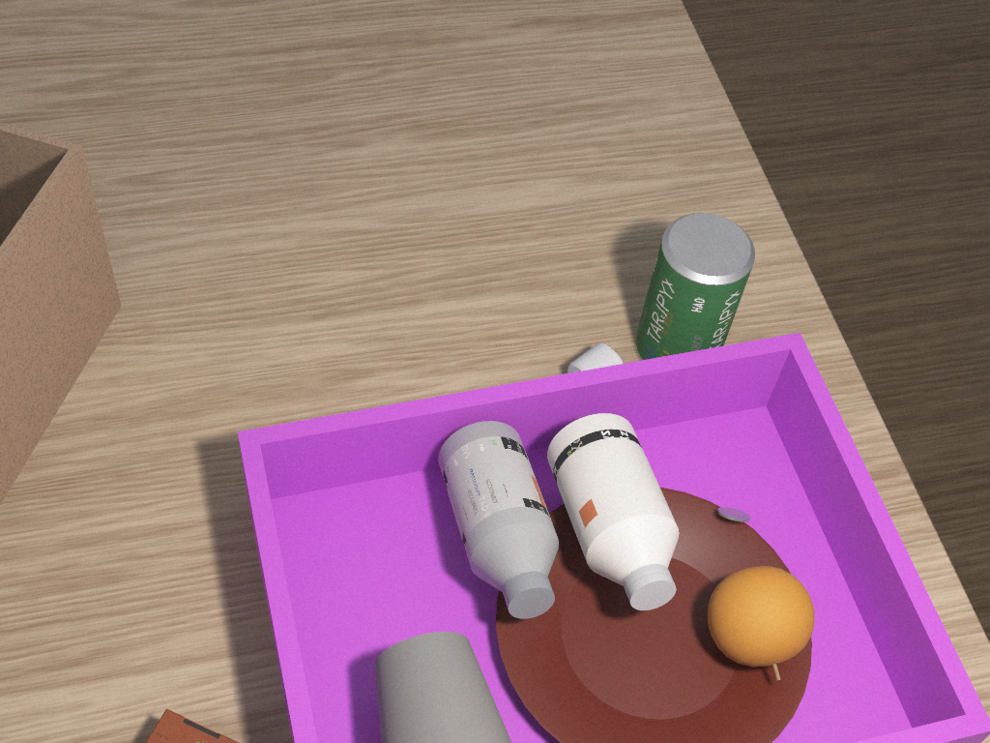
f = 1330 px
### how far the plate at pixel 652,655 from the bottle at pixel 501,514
approx. 141mm

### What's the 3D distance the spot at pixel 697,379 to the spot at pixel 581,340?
approx. 118mm

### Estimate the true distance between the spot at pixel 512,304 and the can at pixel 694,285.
approx. 175mm

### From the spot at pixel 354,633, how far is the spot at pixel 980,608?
approx. 1335mm

